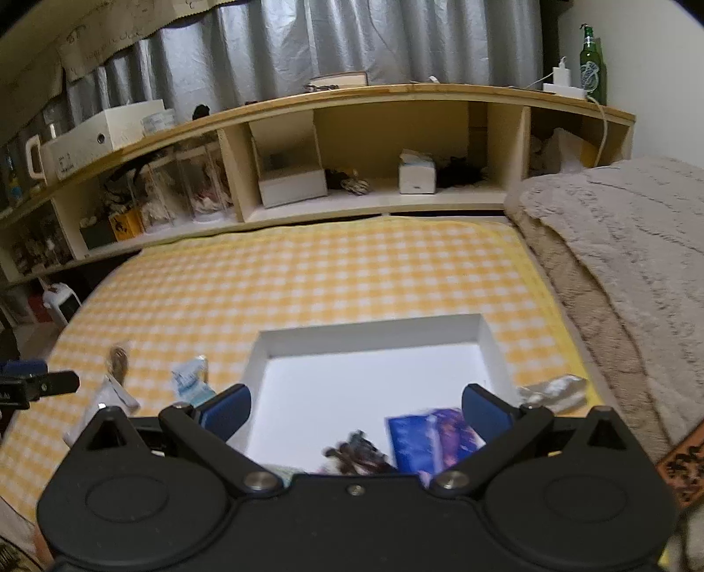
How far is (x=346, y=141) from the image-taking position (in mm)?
861

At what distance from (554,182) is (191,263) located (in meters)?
0.80

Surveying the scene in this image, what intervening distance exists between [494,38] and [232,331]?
1074 millimetres

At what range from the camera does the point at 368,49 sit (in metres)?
0.74

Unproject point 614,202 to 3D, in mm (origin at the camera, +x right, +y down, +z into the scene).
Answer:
(395, -159, 375)

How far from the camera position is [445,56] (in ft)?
2.45

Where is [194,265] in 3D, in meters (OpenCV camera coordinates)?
(-0.379, -0.091, 0.683)

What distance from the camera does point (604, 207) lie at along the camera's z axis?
0.39 m

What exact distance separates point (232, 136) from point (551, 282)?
762mm

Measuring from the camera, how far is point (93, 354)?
0.48 meters

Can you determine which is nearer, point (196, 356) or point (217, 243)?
point (196, 356)

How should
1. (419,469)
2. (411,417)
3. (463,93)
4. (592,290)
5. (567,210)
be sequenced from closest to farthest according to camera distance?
(419,469) → (411,417) → (592,290) → (567,210) → (463,93)

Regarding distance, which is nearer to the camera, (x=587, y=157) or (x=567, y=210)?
(x=567, y=210)

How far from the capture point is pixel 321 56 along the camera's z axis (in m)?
0.77

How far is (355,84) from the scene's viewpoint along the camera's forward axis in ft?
2.13

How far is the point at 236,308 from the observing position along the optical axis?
1.843 ft

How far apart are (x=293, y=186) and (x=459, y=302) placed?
538 millimetres
